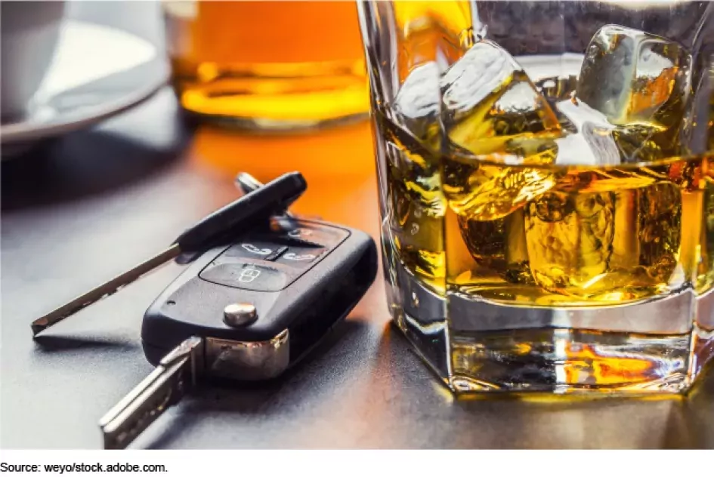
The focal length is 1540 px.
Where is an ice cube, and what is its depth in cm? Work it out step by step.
Position in the image: (638, 88)
Edges: (607, 25), (669, 155)
Apparent span = √((669 − 607)² + (155 − 25)²) = 144 px
Actual span ≈ 4.2 cm
Distance = focal length × actual span ÷ apparent span = 1540 × 4.2 ÷ 144 = 44.9 cm
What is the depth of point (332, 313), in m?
0.452
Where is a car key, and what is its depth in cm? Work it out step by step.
Position in the image: (245, 314)
Edges: (100, 423), (363, 232)
Apparent span = √((363 − 100)² + (423 − 232)²) = 325 px
Actual span ≈ 9.2 cm
Distance = focal length × actual span ÷ apparent span = 1540 × 9.2 ÷ 325 = 43.6 cm
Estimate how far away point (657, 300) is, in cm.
41.8
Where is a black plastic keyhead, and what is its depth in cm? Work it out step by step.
Position in the image: (243, 211)
Edges: (178, 246), (304, 180)
Apparent span = √((304 − 178)² + (246 − 180)²) = 142 px
Actual span ≈ 4.4 cm
Distance = focal length × actual span ÷ apparent span = 1540 × 4.4 ÷ 142 = 47.7 cm
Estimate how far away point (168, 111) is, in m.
0.649
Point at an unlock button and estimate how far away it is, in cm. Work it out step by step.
Position in the image: (245, 276)
Edges: (201, 272), (289, 281)
Apparent span = √((289 − 201)² + (281 − 272)²) = 88 px
Actual span ≈ 2.6 cm
Distance = focal length × actual span ÷ apparent span = 1540 × 2.6 ÷ 88 = 45.5 cm
